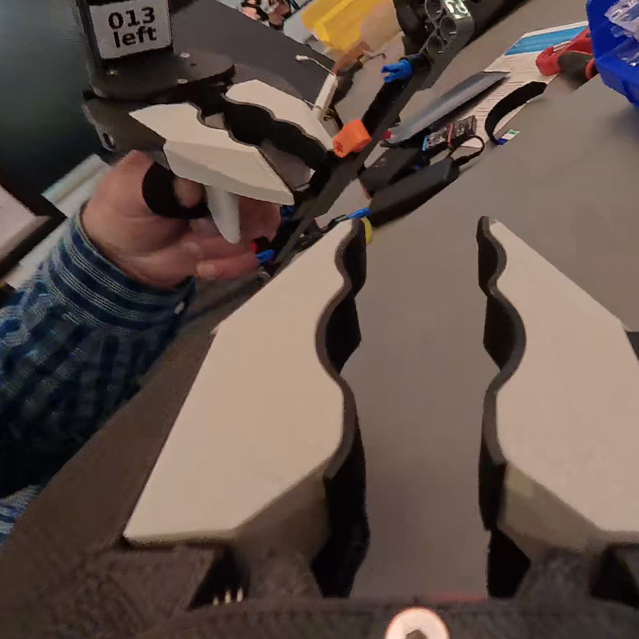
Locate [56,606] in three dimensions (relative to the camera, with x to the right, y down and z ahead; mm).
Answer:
(-26, 29, 65)

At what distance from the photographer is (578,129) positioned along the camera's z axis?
1.591ft

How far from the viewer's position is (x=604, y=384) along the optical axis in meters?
0.077

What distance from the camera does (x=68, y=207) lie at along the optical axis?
4850mm

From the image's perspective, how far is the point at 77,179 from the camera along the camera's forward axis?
4.611 meters

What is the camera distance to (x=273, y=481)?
0.073 meters

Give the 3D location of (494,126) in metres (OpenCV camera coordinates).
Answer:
(0.233, -0.255, 0.646)

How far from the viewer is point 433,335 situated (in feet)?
1.416

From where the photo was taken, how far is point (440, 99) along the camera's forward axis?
2.575ft

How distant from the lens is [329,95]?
38.33 inches

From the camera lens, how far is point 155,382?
9.1 centimetres
